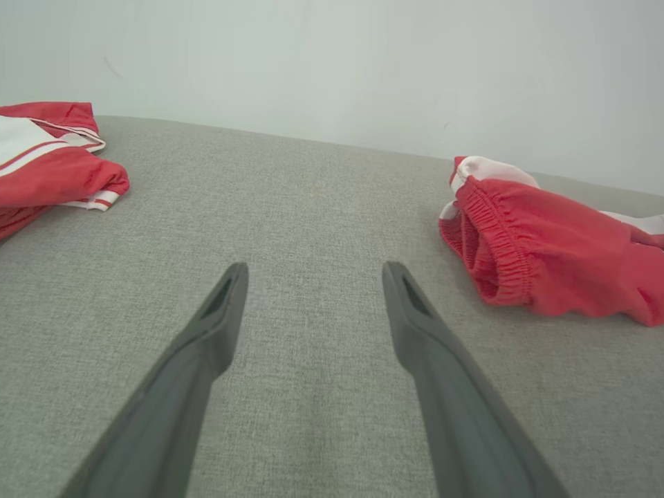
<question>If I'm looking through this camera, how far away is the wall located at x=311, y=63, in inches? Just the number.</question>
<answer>22.1</answer>
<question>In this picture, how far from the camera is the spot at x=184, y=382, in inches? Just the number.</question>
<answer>2.6</answer>
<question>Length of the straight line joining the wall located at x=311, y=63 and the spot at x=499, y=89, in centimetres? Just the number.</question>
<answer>31.5</answer>
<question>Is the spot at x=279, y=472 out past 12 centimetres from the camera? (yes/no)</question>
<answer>yes</answer>
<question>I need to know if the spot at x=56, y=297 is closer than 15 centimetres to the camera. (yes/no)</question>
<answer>no</answer>
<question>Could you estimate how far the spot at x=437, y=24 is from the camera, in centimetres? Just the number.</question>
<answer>53.2</answer>
